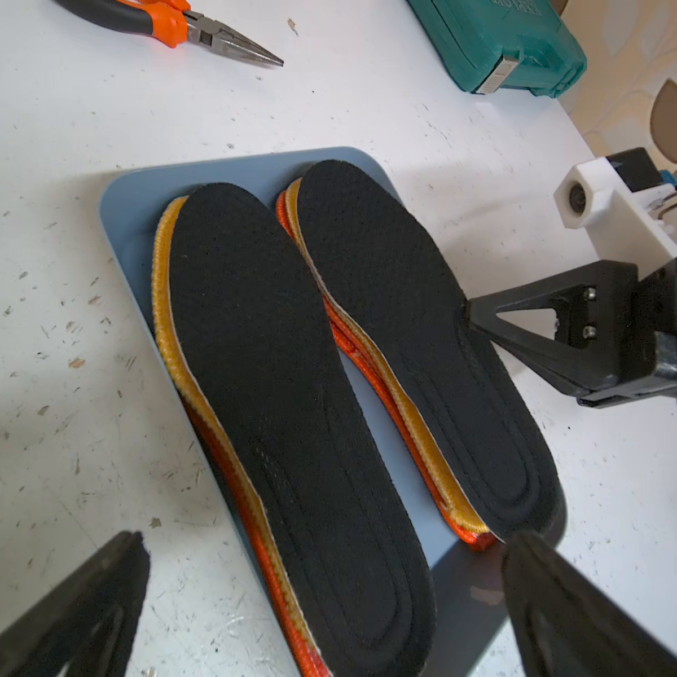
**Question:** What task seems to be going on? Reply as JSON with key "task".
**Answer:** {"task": "handling shoe insoles in a tray with robot grippers"}

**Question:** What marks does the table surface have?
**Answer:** Small chips and scratches

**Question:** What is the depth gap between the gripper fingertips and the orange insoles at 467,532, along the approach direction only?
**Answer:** 3.6 inches

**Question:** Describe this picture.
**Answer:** Black-topped insoles with yellow and orange layers lie in a blue-grey tray on a worn white table, with a black robot gripper at the right, and pliers and a green case behind.

